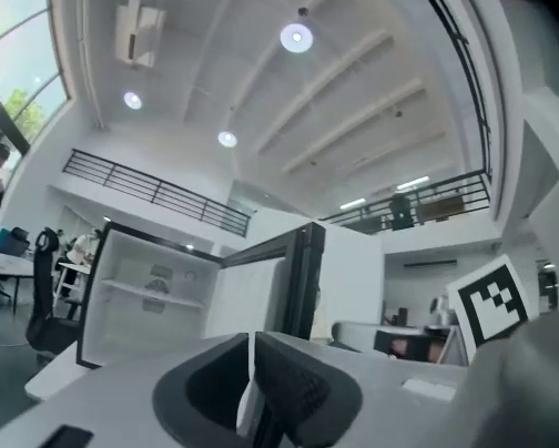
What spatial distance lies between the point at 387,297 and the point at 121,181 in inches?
299.45

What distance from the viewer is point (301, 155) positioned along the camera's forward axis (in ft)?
20.48

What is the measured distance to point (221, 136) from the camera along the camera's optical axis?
4484 millimetres

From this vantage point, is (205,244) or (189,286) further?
(205,244)

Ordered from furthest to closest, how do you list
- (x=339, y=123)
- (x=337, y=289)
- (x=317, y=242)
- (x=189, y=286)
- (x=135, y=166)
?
1. (x=339, y=123)
2. (x=135, y=166)
3. (x=337, y=289)
4. (x=189, y=286)
5. (x=317, y=242)

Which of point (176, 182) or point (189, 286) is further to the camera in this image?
point (176, 182)

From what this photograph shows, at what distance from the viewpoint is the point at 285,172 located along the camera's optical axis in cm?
707.9

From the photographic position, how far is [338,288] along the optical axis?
2199 mm

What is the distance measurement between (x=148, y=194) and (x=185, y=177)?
4.292 ft

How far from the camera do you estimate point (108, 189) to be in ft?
10.64

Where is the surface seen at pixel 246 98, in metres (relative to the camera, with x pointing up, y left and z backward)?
(3.875, 0.862, -4.522)

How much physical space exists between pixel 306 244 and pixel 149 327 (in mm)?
731

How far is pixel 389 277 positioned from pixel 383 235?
1.00 metres

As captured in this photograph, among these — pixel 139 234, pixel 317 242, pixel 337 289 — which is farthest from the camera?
pixel 337 289

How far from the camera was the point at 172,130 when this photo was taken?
475.6cm

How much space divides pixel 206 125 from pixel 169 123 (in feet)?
4.38

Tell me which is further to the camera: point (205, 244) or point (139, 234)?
point (205, 244)

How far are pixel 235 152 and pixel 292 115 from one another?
2.46 meters

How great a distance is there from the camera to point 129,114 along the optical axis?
3.88 meters

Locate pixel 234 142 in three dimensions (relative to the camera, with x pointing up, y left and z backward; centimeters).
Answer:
(240.1, 123.6, -458.1)

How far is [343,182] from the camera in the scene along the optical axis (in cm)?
705.7

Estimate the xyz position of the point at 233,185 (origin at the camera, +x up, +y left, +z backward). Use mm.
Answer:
(1466, 1692, -6105)

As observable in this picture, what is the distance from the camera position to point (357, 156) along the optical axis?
5.88m
